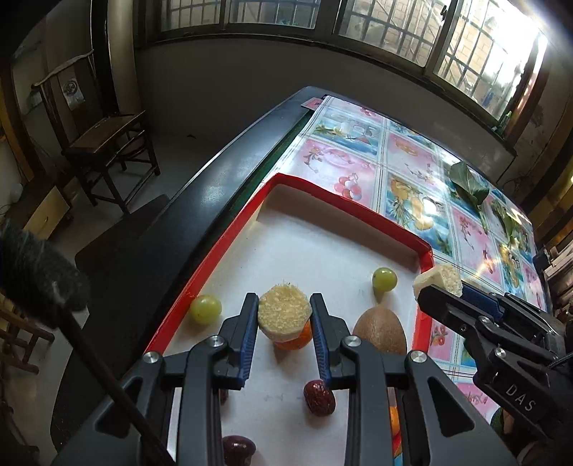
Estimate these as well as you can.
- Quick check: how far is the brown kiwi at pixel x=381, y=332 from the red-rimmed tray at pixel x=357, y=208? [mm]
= 133
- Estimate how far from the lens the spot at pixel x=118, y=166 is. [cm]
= 127
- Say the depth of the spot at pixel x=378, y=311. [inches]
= 6
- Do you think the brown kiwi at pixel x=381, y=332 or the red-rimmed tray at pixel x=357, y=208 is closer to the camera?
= brown kiwi
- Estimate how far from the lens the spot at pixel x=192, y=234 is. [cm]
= 21
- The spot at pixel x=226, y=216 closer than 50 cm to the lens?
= Yes
